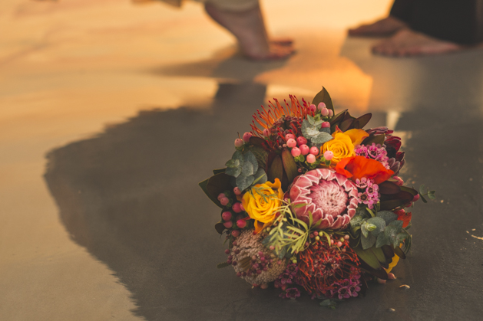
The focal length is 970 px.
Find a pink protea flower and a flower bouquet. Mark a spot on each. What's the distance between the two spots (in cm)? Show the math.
Pink protea flower: at (325, 198), depth ≈ 126.2 cm
Flower bouquet: at (313, 201), depth ≈ 126.1 cm
Offset across the image ≈ 1.5 cm
Depth offset = 126.2 − 126.1 = 0.1 cm
Total distance = √(offset across the image² + depth offset²) = √(1.5² + 0.1²) = 1.5 cm
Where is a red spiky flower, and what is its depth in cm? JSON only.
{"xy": [329, 270], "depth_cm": 127.3}
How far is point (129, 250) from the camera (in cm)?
143.4
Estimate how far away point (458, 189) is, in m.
1.580
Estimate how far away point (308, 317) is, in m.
1.281
